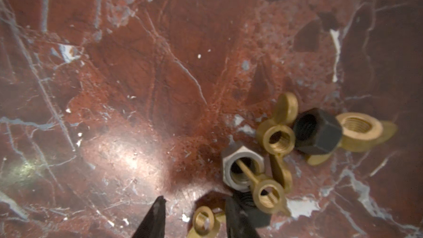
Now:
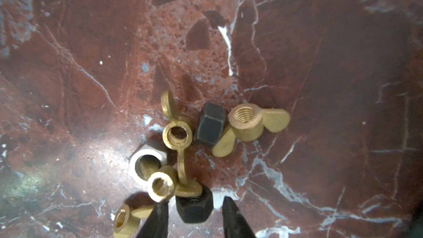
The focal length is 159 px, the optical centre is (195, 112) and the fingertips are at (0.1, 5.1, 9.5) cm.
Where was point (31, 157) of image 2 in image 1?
[107, 149]
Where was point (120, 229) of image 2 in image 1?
[206, 232]
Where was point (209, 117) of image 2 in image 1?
[331, 125]
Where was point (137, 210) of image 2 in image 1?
[218, 214]
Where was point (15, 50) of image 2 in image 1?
[109, 35]
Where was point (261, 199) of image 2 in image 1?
[343, 211]
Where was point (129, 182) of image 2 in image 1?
[207, 183]
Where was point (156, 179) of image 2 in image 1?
[266, 187]
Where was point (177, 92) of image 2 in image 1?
[275, 94]
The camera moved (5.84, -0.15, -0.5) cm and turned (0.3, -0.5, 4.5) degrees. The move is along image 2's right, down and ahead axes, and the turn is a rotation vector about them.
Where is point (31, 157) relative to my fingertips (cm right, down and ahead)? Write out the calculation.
Match in image 1: (107, 149)
Lens distortion: small
With the camera's turn undone = (107, 149) rotated by (-0.3, 0.5, -4.5) degrees = (112, 156)
Shift in x = 112 - 31 = 81 px
Pixels from centre = 112 - 195 = -83 px
Depth = (focal length * move right - pixels from centre * move ahead) / shift = (159 * 5.84 - (-83) * (-0.5)) / 81 = (928.56 - 41.5) / 81 = 887.06 / 81 = 11.0 cm
Right of the camera ~ -11.3 cm
Down from the camera ~ 2.9 cm
Offset = (right, down, depth) - fingertips = (-11.3, 2.9, 11.0) - (0.1, 5.1, 9.5) = (-11.4, -2.2, 1.5) cm
Would closing now pinch that exact spot? no
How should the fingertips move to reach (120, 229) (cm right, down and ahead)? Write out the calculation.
Match in image 1: (206, 232)
Lens distortion: small
With the camera's turn undone = (206, 232) rotated by (-0.3, 0.5, -4.5) degrees = (217, 232)
Shift in x = 217 - 120 = 97 px
Pixels from centre = 217 - 195 = 22 px
Depth = (focal length * move right - pixels from centre * move ahead) / shift = (159 * 5.84 - 22 * (-0.5)) / 97 = (928.56 - (-11)) / 97 = 939.56 / 97 = 9.7 cm
Right of the camera ~ -4.5 cm
Down from the camera ~ 6.7 cm
Offset = (right, down, depth) - fingertips = (-4.5, 6.7, 9.7) - (0.1, 5.1, 9.5) = (-4.6, 1.6, 0.2) cm
Would closing now pinch that exact spot? maybe
